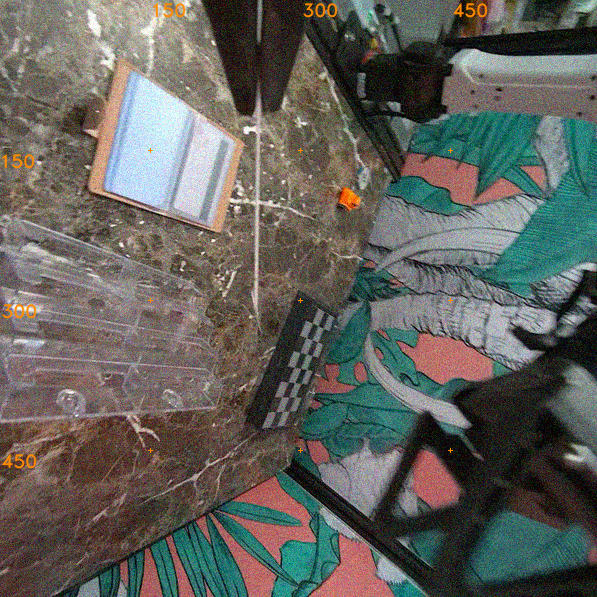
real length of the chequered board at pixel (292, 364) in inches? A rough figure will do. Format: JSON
{"value_in": 9}

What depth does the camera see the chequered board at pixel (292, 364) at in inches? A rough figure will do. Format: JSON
{"value_in": 24}

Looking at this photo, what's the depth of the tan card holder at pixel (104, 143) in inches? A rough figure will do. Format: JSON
{"value_in": 11}

